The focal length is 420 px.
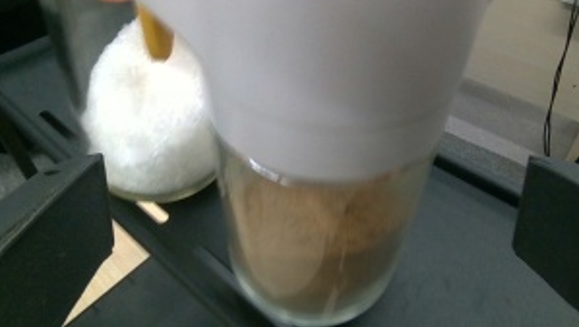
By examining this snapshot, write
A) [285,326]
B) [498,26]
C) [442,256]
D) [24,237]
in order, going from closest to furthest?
[24,237], [285,326], [442,256], [498,26]

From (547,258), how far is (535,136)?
6.071ft

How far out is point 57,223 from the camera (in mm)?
71

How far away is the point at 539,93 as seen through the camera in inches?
68.49

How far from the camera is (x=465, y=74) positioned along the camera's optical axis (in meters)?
1.924

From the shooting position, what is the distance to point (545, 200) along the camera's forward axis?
0.282 feet

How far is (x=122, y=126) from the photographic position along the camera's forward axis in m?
0.159

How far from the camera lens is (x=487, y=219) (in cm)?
19.2

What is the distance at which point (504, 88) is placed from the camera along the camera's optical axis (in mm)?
1825

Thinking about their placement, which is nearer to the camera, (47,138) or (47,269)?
(47,269)

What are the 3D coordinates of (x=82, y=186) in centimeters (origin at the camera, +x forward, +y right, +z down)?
(7.8, -3.9, 0.4)

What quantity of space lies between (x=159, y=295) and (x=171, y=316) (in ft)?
0.094

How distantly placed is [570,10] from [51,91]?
1.808 metres

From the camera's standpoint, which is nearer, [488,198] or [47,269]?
[47,269]

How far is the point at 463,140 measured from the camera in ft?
5.541

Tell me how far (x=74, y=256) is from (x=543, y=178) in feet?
0.302

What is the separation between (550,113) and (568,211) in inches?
77.64

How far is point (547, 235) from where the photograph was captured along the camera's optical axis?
8.7 centimetres

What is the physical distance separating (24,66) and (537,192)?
0.976 ft

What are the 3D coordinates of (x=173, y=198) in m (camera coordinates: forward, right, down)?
(0.184, -0.051, 0.015)

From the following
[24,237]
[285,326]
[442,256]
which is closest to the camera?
[24,237]

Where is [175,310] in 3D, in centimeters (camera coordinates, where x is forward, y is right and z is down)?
(44.3, -12.0, 15.4)

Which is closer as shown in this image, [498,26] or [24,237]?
[24,237]
